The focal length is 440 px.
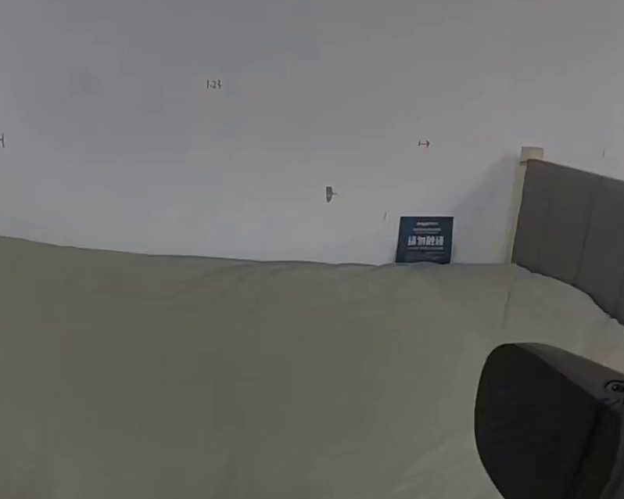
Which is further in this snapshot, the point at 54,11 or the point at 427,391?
the point at 54,11

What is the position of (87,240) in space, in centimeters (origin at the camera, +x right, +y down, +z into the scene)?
(-63.9, -0.2, 117.3)

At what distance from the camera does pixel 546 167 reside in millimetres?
1142

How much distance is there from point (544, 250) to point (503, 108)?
1.449 feet

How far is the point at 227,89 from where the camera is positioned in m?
1.100

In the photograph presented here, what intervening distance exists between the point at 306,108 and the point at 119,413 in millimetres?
888

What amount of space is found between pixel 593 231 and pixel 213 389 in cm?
88.4

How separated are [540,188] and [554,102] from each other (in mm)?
333

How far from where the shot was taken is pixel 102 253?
42.43 inches

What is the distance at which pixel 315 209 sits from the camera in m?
1.245

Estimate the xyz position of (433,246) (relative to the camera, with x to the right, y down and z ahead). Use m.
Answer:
(0.369, 0.003, 1.342)

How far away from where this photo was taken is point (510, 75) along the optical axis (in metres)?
1.213

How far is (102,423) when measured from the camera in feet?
1.718

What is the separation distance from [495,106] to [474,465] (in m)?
1.042

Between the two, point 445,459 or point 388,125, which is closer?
point 445,459

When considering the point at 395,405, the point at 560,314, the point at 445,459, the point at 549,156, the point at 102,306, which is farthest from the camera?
the point at 549,156

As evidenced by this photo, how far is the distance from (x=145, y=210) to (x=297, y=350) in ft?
2.118

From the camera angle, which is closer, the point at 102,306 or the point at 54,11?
the point at 102,306

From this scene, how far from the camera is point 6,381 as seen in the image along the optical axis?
1.762 feet

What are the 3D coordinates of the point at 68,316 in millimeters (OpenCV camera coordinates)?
(-443, 146, 751)

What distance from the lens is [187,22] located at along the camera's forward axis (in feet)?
3.357

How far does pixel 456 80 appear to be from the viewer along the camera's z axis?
1191mm

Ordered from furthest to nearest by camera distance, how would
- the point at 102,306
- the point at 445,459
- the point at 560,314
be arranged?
1. the point at 560,314
2. the point at 102,306
3. the point at 445,459
